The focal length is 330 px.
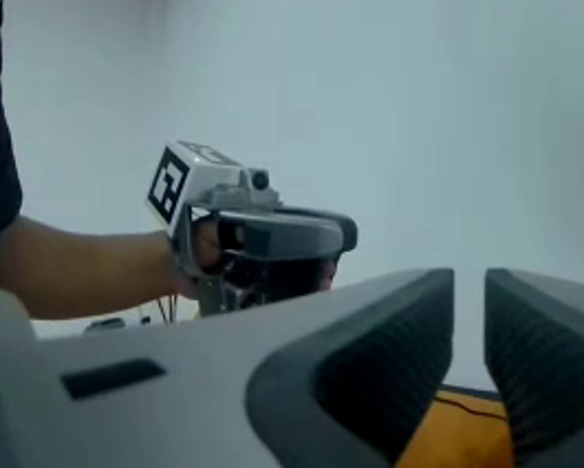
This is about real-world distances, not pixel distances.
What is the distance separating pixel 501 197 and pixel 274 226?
1.367 ft

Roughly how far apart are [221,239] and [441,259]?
0.471 m

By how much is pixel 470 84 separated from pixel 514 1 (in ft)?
0.566

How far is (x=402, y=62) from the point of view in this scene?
59.1 cm

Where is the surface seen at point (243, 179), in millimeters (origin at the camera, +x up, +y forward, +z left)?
(45, 315, 43)

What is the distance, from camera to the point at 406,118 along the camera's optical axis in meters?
0.612

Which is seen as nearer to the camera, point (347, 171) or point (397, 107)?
point (397, 107)

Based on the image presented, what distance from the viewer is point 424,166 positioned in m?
0.602

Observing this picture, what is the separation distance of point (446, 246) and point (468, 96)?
0.289 metres

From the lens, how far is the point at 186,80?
168.1 centimetres

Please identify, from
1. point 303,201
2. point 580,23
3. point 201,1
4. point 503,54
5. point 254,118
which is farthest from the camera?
point 201,1

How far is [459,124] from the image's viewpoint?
51.4cm

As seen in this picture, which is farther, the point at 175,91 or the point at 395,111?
the point at 175,91

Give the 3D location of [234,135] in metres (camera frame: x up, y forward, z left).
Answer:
(0.335, 1.257, 0.218)

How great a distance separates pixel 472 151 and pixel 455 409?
45.4cm

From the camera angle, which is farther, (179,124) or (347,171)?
(179,124)

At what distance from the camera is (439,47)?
0.509m

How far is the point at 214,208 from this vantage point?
285mm

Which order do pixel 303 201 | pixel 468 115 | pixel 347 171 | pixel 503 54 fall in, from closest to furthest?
1. pixel 503 54
2. pixel 468 115
3. pixel 347 171
4. pixel 303 201

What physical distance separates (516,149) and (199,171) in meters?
0.451

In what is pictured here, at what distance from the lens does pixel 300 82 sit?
2.911 ft

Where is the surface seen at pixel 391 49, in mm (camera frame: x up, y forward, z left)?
(376, 609, -181)

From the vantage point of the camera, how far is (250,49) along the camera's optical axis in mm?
1110
